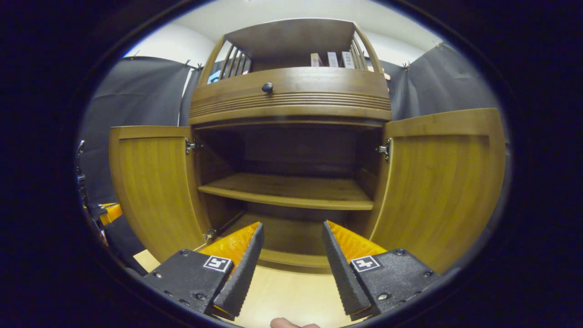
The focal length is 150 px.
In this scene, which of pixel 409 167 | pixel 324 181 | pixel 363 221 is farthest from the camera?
pixel 324 181

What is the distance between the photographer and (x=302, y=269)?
1.376 feet

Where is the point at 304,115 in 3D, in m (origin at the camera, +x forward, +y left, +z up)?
(0.284, -0.026, 0.123)

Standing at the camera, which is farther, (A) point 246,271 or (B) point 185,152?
(B) point 185,152

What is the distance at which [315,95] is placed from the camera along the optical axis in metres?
0.272

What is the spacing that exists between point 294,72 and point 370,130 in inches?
10.53

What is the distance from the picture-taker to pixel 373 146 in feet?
1.182

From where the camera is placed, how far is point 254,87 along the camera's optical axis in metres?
0.293

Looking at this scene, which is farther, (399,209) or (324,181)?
(324,181)

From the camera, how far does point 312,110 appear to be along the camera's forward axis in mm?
278

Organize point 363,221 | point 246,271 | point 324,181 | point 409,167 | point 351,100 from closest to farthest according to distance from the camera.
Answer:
point 246,271 → point 409,167 → point 351,100 → point 363,221 → point 324,181

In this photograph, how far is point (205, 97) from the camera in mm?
319

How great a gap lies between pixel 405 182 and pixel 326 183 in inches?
13.93

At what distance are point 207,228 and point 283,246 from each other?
0.310 meters

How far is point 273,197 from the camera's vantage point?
0.389 metres

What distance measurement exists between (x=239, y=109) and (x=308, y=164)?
459 millimetres

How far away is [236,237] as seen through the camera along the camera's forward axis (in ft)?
0.368

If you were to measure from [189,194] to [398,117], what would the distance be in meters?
1.264

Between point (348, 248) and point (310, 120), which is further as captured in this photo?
point (310, 120)

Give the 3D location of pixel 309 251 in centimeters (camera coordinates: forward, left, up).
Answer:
(49.4, -6.8, -38.3)

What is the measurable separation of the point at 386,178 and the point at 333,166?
1.345 feet

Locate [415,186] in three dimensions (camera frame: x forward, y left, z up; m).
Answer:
(0.174, -0.201, -0.035)

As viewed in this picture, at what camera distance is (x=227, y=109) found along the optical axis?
31.2 centimetres
